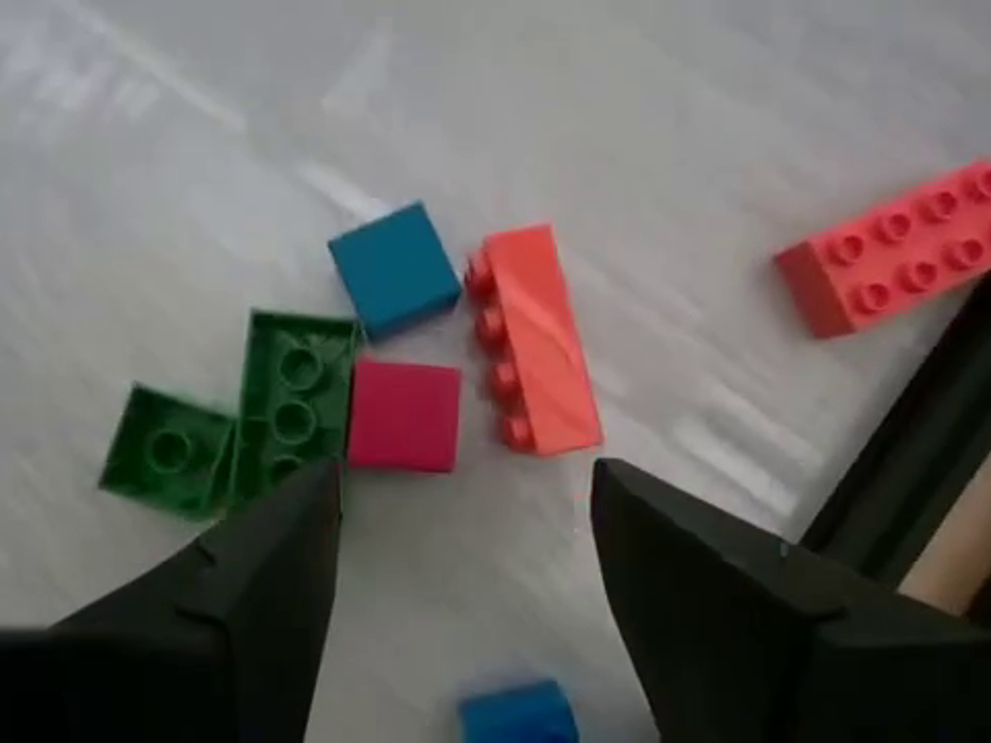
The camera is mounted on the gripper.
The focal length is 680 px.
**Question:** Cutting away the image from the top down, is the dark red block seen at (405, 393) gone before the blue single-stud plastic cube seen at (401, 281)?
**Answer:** no

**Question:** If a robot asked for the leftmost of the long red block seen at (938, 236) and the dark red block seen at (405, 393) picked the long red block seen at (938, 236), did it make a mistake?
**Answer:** yes

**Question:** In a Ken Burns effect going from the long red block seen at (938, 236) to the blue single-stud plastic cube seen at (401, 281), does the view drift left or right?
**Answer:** left

